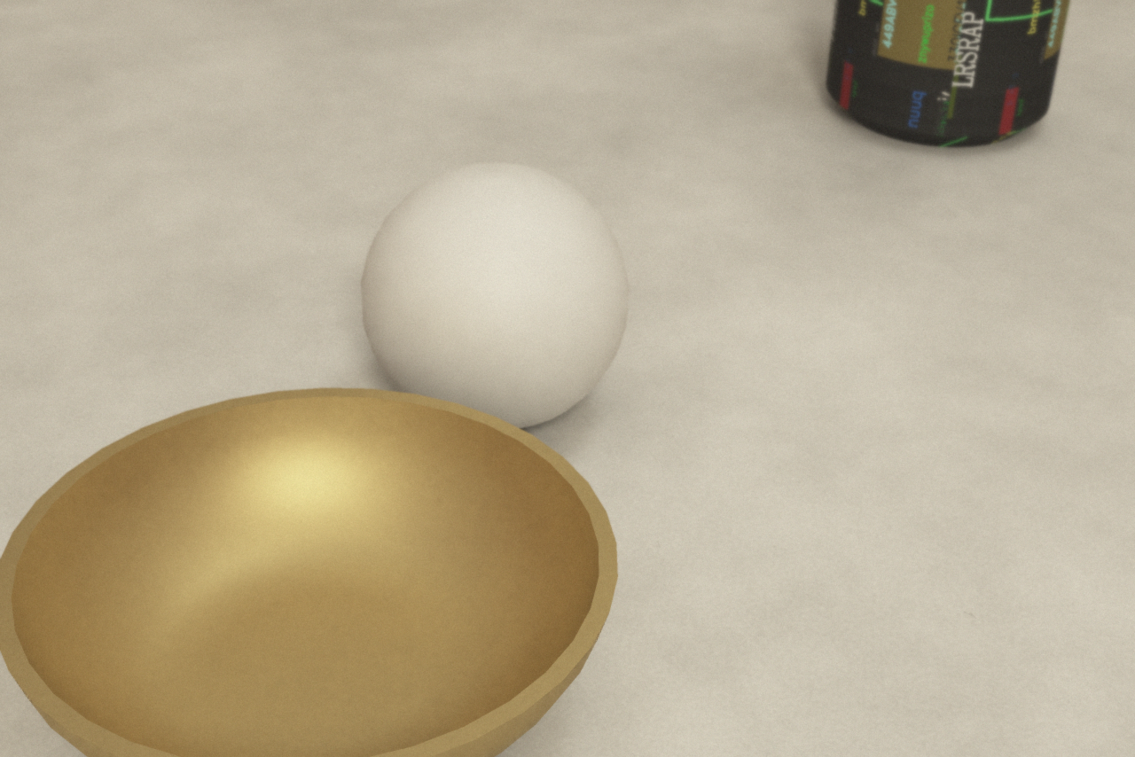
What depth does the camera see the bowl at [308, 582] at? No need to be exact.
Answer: 292 millimeters
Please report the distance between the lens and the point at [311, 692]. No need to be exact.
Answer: 269 millimeters
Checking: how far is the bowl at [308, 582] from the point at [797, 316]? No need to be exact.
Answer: 146 millimeters
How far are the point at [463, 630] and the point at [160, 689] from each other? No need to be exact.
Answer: 51 millimeters
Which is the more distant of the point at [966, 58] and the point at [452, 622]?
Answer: The point at [966, 58]
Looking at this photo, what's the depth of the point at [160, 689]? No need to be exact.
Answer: 268 millimeters
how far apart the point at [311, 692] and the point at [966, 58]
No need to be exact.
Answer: 271 millimeters
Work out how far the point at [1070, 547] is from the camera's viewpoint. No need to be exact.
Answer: 312 millimeters
